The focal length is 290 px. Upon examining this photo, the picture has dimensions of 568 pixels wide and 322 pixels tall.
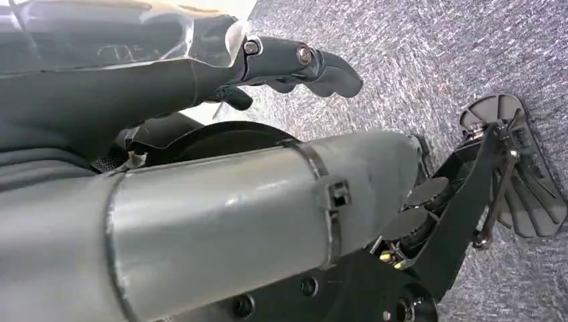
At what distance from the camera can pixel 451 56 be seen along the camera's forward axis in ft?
2.06

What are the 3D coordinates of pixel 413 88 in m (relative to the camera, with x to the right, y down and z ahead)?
(0.312, -0.184, 0.716)

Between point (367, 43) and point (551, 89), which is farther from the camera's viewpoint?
point (367, 43)

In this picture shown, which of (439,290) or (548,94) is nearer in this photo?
(439,290)

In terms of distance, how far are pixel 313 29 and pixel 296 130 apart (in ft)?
1.27

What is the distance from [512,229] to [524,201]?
69 mm

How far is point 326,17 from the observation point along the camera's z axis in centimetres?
98.8

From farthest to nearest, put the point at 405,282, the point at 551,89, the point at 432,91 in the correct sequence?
the point at 432,91 → the point at 551,89 → the point at 405,282

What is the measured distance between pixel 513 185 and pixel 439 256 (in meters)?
0.34

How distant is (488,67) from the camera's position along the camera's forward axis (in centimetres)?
56.3

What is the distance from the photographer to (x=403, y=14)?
2.408 feet

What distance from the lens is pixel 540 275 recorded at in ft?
1.66

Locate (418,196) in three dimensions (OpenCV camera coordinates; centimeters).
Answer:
(16.3, 4.3, 35.8)

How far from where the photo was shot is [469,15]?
1.945 ft

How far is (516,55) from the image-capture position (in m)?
0.52

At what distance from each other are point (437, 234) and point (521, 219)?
0.34 meters

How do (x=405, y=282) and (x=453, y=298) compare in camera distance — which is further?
(x=453, y=298)

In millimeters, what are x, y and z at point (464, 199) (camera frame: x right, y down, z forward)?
(209, 44, 339)

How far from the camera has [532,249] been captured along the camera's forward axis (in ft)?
1.69

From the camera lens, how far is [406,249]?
29.6cm

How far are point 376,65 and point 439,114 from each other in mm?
254

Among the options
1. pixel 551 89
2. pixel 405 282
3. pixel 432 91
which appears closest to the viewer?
pixel 405 282

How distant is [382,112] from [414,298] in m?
0.64
